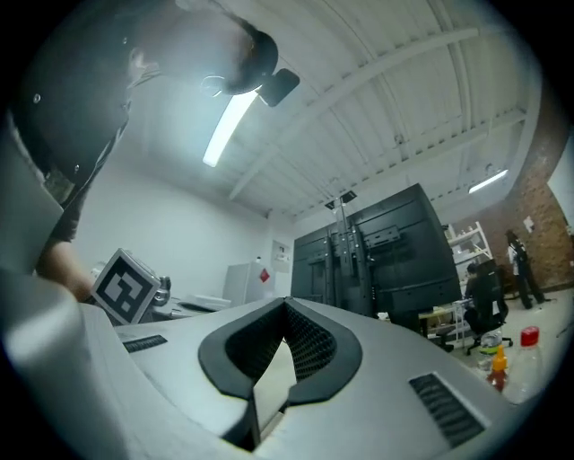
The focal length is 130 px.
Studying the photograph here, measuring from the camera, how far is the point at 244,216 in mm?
2627

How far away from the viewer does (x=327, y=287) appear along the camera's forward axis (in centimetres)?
77.0

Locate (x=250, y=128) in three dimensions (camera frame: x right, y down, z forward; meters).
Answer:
(-0.483, -1.379, 1.537)

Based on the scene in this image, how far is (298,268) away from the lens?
4.176 ft

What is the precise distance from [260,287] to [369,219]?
1.53 metres

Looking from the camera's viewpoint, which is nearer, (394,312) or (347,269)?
(394,312)

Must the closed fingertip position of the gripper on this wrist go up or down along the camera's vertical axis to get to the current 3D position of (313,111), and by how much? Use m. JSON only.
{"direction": "up", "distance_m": 1.360}

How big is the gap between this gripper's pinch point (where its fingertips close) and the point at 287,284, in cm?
261.6

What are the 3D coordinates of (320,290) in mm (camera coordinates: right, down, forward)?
(253, 446, 946)

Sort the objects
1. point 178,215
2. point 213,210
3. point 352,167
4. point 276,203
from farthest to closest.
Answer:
1. point 276,203
2. point 213,210
3. point 352,167
4. point 178,215

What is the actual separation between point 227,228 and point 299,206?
1.59 m

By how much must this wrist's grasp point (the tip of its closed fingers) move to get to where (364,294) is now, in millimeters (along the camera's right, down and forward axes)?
(396, 264, 480)

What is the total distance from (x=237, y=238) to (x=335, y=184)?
6.736ft

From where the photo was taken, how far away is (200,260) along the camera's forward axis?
1786 mm

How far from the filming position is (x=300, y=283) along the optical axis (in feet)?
3.80

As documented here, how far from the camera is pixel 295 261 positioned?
135.4cm

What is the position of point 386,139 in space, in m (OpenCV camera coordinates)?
(1.428, -1.306, 1.470)

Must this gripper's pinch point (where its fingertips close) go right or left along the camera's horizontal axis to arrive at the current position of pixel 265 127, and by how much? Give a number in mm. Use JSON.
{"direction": "left", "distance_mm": 267}

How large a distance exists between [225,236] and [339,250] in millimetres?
1929

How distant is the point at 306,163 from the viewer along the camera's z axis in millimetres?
2030

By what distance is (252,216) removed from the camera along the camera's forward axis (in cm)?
275.8

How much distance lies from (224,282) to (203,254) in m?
0.54

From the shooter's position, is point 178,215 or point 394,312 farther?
point 178,215

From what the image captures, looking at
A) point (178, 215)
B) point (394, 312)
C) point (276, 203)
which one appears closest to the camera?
point (394, 312)

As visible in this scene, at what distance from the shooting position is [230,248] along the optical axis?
2.19 metres

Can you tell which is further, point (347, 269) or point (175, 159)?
point (175, 159)

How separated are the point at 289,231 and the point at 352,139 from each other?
7.180ft
